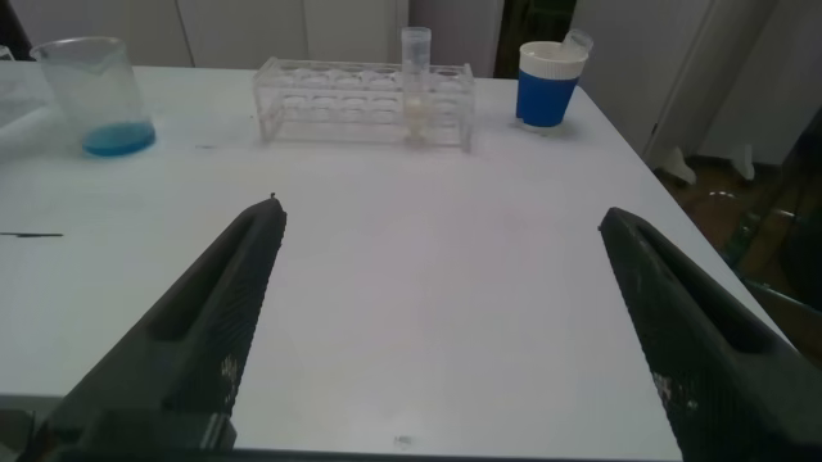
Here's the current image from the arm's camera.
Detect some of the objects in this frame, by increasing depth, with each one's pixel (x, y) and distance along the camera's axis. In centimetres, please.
clear beaker: [91, 80]; 39.6 cm
clear plastic test tube: [415, 41]; 43.5 cm
blue and white cup: [549, 71]; 46.9 cm
clear plastic tube rack: [297, 100]; 48.9 cm

